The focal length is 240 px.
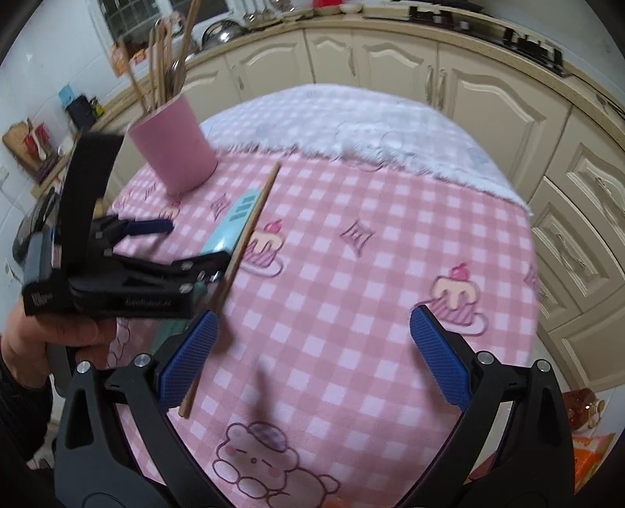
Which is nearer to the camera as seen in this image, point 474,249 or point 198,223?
point 474,249

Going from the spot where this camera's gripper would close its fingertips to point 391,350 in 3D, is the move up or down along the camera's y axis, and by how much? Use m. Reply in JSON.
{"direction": "down", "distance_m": 0.031}

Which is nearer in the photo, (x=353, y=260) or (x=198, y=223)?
(x=353, y=260)

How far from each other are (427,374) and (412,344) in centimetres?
2.2

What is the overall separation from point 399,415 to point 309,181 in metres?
0.207

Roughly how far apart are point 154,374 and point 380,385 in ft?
0.391

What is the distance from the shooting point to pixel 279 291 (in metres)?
0.170

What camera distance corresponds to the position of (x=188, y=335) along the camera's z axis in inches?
3.26

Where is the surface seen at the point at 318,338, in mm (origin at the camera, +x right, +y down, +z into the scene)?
(3, 63, 146)

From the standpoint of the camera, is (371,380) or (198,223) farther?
(198,223)

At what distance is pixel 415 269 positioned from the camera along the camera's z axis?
0.521ft

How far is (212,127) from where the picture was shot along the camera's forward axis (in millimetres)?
355

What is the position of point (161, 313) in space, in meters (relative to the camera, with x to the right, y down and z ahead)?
(-0.087, 0.042, 0.113)

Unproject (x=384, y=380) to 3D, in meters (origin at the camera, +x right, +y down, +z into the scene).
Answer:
(0.041, 0.083, 0.122)

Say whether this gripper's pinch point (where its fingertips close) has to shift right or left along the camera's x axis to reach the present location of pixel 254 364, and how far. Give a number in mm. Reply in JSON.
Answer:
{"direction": "left", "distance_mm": 41}

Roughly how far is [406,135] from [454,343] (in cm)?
23.4

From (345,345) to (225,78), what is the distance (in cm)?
123.8

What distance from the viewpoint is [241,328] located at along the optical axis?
0.158m

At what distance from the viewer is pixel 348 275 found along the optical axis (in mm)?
167

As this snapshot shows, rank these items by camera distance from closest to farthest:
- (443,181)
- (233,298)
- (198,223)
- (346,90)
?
(233,298) → (443,181) → (198,223) → (346,90)

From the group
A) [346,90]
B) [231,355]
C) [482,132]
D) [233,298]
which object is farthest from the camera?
[482,132]

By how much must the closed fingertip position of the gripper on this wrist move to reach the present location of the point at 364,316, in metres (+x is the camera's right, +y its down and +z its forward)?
(0.031, 0.013, 0.019)

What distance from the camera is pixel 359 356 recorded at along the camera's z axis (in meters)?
0.134

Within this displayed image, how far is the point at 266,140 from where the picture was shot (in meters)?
0.278

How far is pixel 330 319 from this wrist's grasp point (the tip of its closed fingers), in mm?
28

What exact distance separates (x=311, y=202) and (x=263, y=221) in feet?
0.150

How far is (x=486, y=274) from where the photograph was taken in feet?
0.470
